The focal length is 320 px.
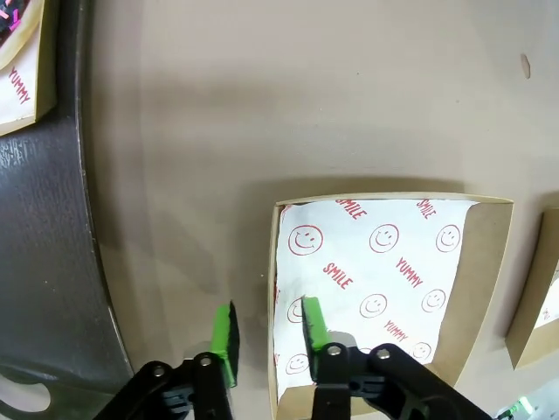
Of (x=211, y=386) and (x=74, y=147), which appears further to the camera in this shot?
(x=74, y=147)

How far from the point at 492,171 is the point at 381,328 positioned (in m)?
0.12

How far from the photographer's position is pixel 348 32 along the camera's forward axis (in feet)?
0.44

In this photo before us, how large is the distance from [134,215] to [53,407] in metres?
0.19

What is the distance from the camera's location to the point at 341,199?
14.3 centimetres

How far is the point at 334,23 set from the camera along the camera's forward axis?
0.13 m

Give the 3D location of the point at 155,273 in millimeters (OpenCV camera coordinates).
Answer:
(-67, 32, 160)

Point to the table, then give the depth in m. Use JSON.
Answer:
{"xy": [262, 106], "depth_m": 0.140}

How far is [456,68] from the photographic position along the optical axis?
142 millimetres

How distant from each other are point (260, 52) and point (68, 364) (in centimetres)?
23.7

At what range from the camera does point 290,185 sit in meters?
0.15

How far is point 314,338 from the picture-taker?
0.358ft

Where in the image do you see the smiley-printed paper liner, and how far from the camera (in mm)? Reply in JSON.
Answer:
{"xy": [383, 280], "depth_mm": 175}

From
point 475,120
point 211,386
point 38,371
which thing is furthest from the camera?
point 38,371

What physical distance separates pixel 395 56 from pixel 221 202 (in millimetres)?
114

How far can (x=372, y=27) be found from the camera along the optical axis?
0.13 m

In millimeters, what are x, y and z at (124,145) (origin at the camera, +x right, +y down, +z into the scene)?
(-75, -33, 139)

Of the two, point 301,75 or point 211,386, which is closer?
point 211,386

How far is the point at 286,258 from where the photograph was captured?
16.3cm

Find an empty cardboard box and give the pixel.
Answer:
(391, 198)
